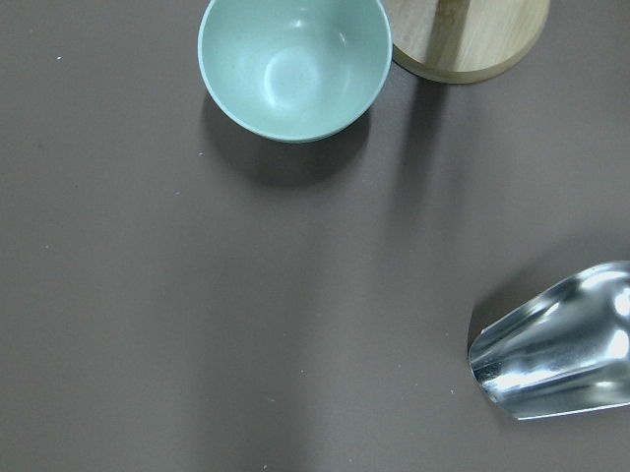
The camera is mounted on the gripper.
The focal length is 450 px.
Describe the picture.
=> A pale teal bowl, part of a round wooden object and a shiny metal scoop sit on a plain grey surface.
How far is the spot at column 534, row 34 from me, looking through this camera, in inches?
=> Roughly 14.3 in from the viewpoint.
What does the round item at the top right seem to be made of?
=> Light-coloured wood
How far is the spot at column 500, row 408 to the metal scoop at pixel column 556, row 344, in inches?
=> Roughly 2.5 in in a straight line.
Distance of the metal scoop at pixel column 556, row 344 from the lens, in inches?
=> 13.0 in or so.
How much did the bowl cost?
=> I can't tell the bowl's price from a photo.
